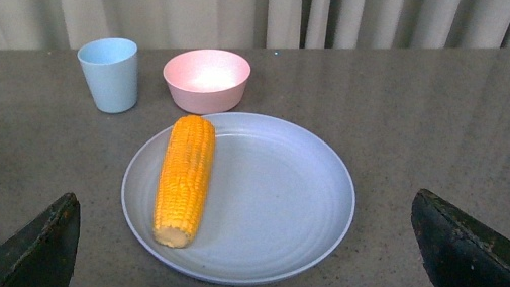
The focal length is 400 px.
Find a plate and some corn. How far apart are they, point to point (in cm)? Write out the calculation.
Plate: at (279, 210), depth ≈ 39.6 cm
Corn: at (185, 175), depth ≈ 38.0 cm
Difference in the image plane ≈ 9.9 cm
Depth difference = 39.6 − 38.0 = 1.6 cm
Total distance = √(difference in the image plane² + depth difference²) = √(9.9² + 1.6²) = 10.0 cm
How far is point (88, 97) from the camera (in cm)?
58.9
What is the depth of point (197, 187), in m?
0.38
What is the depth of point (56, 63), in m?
0.68
